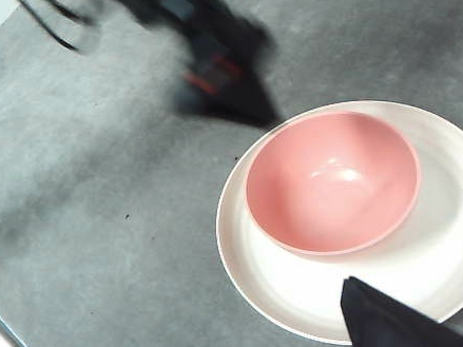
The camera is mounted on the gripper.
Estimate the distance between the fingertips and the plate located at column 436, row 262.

27.8 centimeters.

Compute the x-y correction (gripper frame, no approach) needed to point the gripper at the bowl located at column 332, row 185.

Right 13.7 centimeters, down 7.5 centimeters.

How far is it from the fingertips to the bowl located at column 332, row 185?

30.4 centimeters.

